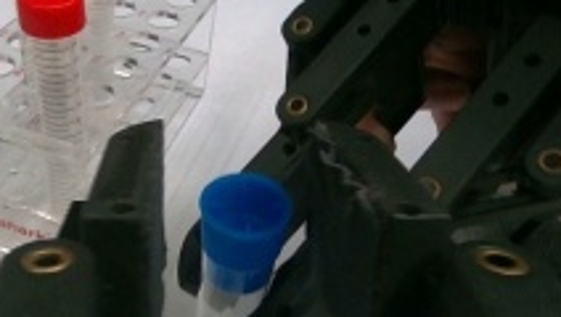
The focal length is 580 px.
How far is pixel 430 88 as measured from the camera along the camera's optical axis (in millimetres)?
169

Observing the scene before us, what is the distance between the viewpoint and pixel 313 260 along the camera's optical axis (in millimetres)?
115

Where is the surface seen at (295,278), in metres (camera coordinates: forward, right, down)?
(0.117, 0.002, 0.024)

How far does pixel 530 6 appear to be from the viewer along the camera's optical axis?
0.449 ft

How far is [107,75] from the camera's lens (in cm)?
24.1

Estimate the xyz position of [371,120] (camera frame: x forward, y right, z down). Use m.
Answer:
(0.157, 0.023, -0.010)

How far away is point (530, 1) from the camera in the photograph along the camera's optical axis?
0.136 metres

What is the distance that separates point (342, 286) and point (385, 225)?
0.016m

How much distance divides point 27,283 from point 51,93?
0.454 feet

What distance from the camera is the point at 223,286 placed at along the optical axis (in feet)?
0.357

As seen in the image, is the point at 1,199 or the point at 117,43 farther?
the point at 117,43

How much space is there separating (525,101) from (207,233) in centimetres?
6.7

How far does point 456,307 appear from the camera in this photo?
70 mm

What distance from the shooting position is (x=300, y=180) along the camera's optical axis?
0.132 meters

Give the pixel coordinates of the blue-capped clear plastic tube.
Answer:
[242,220]

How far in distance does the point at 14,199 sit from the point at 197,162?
0.342 feet

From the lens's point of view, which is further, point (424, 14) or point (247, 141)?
point (247, 141)

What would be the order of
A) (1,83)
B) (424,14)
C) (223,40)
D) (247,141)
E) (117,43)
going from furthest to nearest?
1. (223,40)
2. (247,141)
3. (117,43)
4. (1,83)
5. (424,14)
